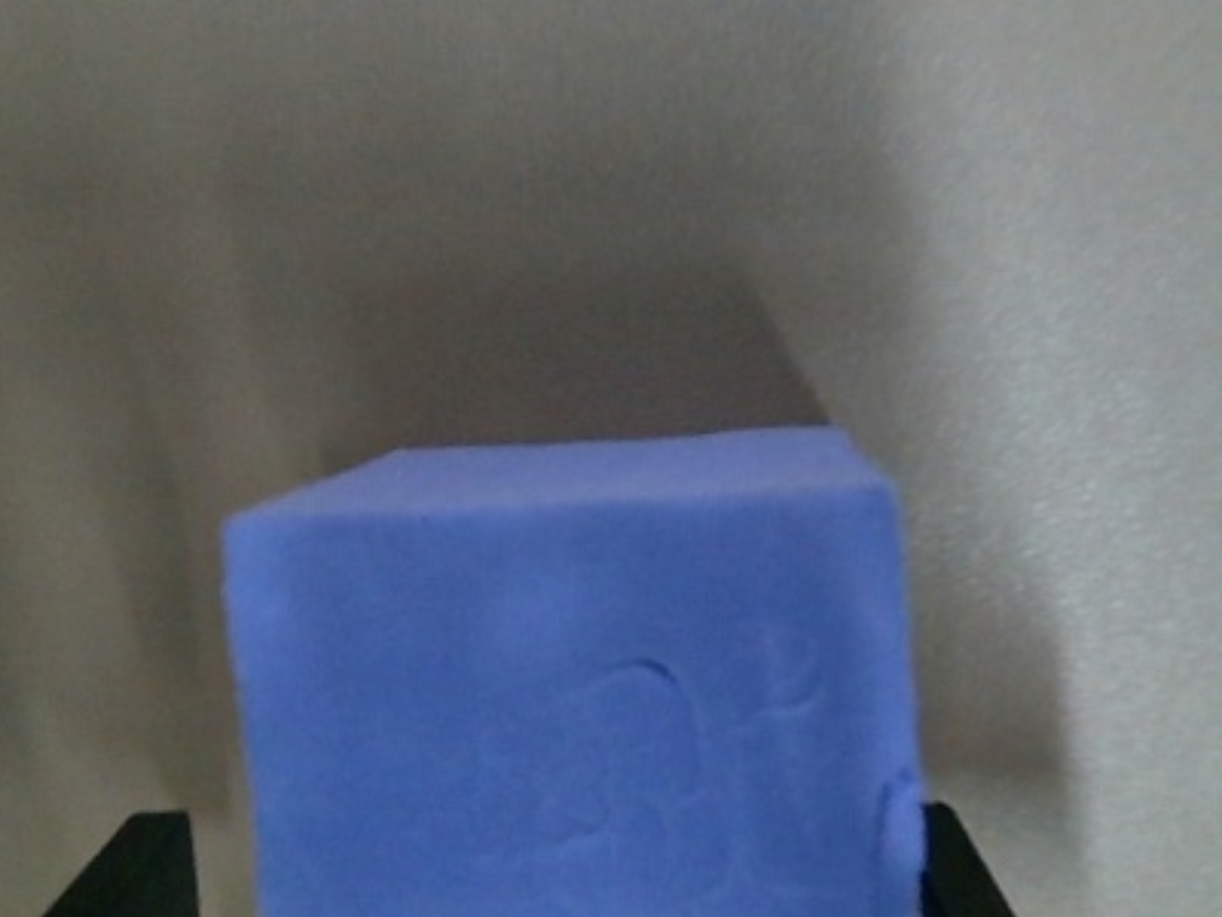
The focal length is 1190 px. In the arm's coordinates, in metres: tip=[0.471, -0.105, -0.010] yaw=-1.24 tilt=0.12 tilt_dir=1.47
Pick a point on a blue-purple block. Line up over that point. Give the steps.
Blue-purple block: pixel (578, 707)
Where the gripper would land: (546, 829)
Error right in the picture: about 0.012 m
Error up in the picture: about 0.036 m
Picture right, in the arm's axes = (cos(yaw), sin(yaw)) = (cos(-1.24), sin(-1.24)) = (0.325, -0.946)
Picture up, in the arm's axes = (-sin(yaw), cos(yaw)) = (0.946, 0.325)
Move = error right * picture right + error up * picture up = 0.012 * (0.325, -0.946) + 0.036 * (0.946, 0.325) = (0.038, 0.000) m
New position = tip + move = (0.471, -0.105) + (0.038, 0.000) = (0.509, -0.105) m
Length of the move = sqrt(0.038^2 + 0.000^2) = 0.038 m
Lined up to begin with (within 0.02 m)? 0.038 >= 0.02, so no
